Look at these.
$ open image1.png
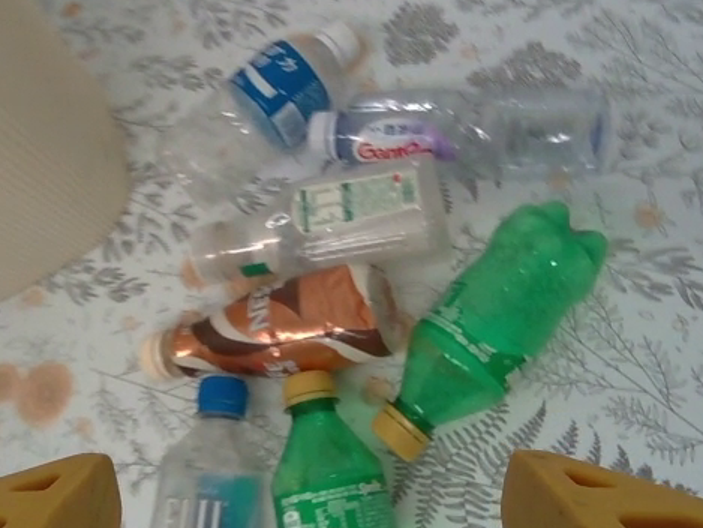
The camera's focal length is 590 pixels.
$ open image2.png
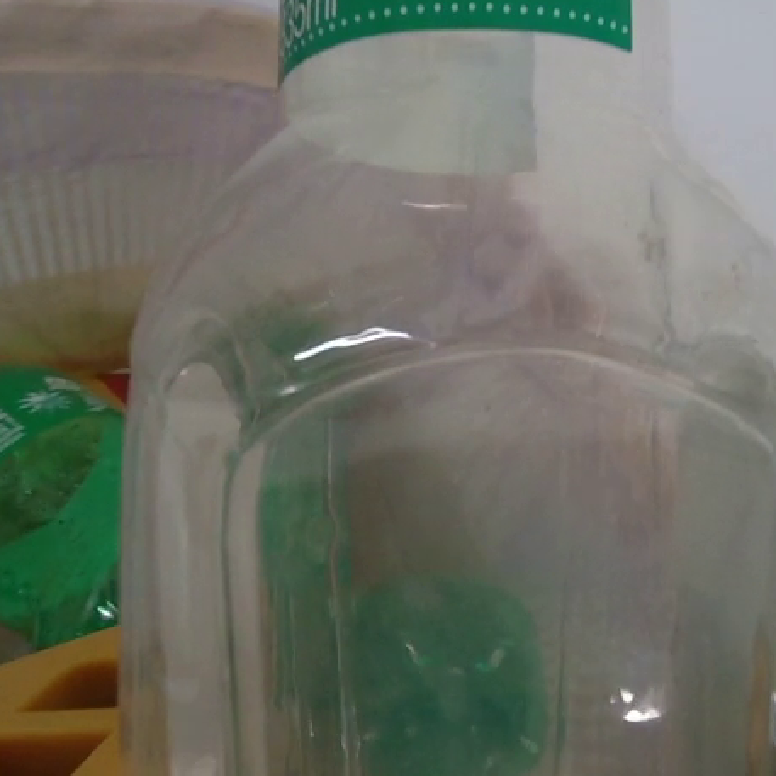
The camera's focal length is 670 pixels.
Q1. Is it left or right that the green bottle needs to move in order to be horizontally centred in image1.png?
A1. left

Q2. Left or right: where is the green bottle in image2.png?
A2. left

